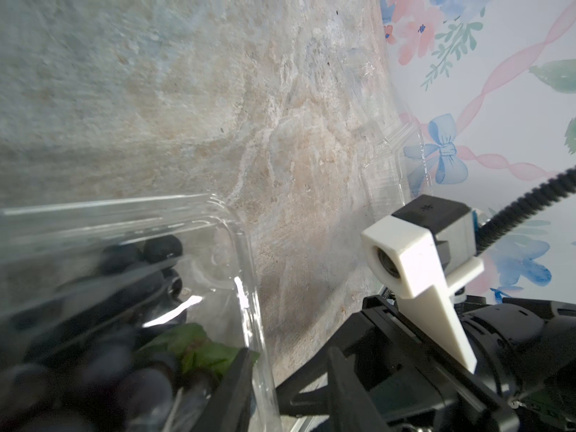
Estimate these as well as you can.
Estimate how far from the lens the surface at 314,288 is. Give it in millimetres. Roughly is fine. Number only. 249
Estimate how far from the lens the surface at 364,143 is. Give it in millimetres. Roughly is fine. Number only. 372
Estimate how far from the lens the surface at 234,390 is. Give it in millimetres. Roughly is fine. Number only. 70
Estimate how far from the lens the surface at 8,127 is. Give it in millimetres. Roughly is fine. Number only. 104
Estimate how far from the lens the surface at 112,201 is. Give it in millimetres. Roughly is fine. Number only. 128
